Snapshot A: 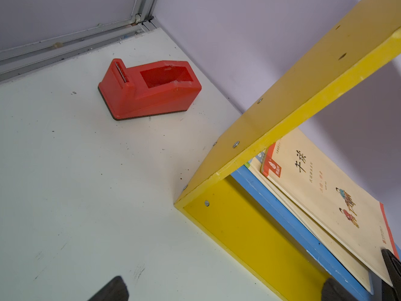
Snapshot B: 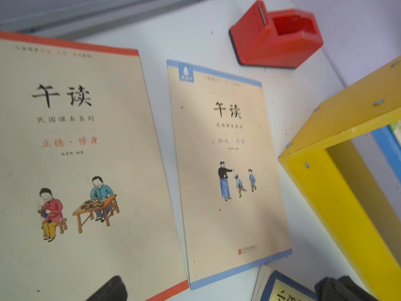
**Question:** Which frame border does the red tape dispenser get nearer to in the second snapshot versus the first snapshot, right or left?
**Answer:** right

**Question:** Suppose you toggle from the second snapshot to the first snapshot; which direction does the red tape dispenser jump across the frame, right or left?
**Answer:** left

